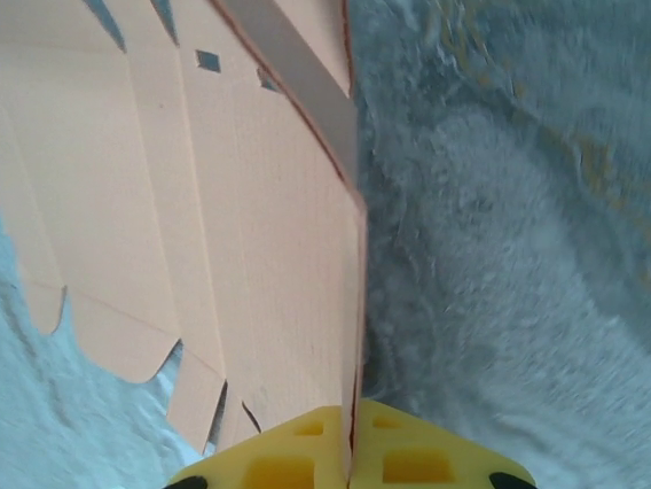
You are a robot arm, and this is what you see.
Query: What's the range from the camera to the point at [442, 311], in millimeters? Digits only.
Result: 188
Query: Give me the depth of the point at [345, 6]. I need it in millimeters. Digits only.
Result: 214
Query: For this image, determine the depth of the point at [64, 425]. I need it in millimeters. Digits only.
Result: 280
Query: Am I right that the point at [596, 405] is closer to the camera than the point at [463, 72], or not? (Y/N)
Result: Y
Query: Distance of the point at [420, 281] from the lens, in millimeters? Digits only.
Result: 193
